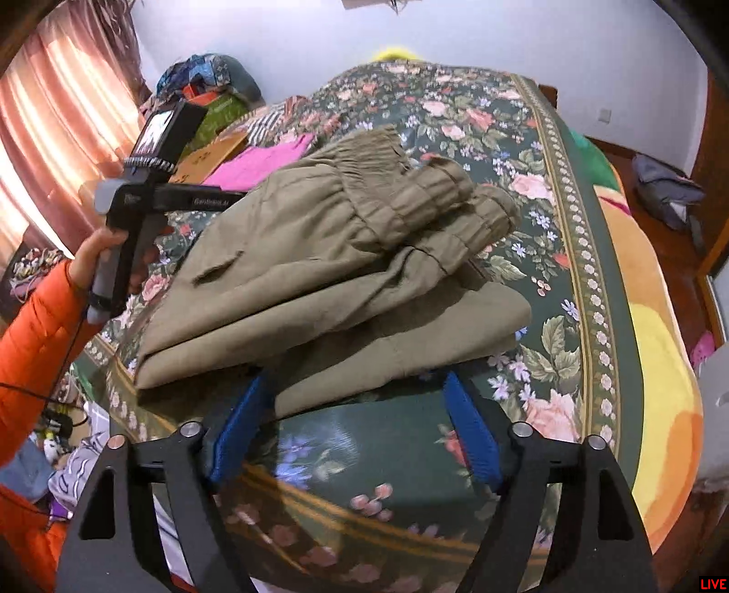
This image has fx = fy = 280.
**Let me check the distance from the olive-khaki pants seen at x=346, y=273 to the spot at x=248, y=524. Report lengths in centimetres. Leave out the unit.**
11

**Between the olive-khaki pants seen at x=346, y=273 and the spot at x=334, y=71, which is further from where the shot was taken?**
spot at x=334, y=71

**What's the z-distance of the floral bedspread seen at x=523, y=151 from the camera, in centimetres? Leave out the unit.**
29

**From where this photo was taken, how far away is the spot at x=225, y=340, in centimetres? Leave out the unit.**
10

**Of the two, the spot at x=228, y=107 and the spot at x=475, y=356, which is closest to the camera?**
spot at x=475, y=356

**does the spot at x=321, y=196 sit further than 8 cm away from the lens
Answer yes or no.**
Yes.

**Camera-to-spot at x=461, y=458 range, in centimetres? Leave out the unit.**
10

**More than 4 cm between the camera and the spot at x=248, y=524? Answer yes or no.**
Yes.

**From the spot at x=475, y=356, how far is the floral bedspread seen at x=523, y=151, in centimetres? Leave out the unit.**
34

